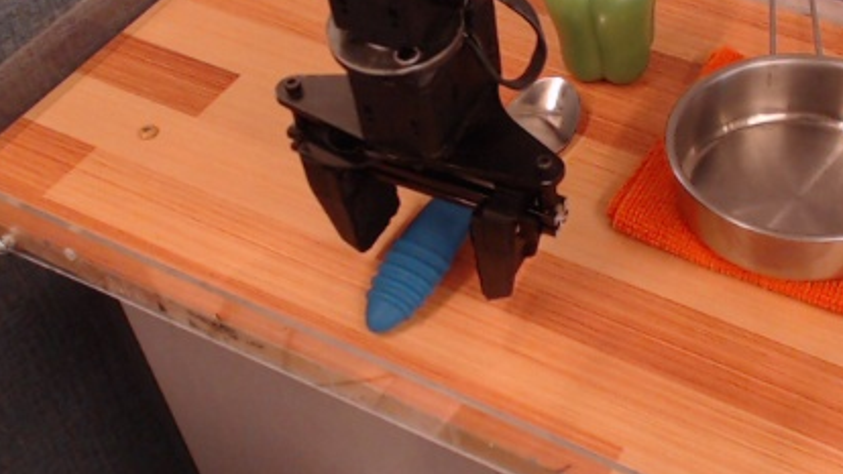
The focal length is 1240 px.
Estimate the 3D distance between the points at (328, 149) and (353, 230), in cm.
3.8
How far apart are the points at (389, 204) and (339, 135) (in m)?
0.050
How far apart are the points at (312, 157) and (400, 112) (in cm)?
5.2
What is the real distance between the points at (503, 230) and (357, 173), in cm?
6.5
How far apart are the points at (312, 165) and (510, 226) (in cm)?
7.3
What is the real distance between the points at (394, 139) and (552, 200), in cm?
5.3
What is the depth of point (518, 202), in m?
0.392
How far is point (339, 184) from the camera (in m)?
0.415
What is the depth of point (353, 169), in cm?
42.1
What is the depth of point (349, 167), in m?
0.418
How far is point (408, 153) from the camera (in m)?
0.388
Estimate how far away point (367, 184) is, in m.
0.434
